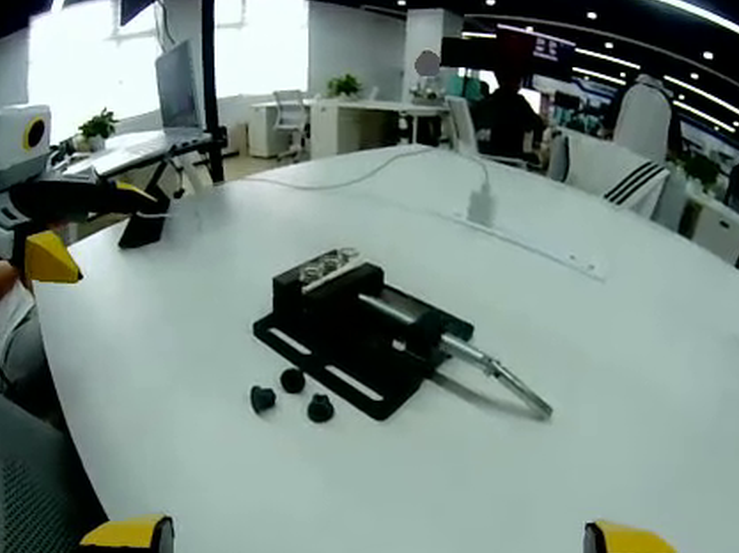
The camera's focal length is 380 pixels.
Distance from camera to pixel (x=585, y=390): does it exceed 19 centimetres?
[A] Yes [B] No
A
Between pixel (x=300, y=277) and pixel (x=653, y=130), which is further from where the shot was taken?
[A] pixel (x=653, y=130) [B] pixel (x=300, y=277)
A
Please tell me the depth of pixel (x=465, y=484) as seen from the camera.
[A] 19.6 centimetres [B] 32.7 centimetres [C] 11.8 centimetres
A
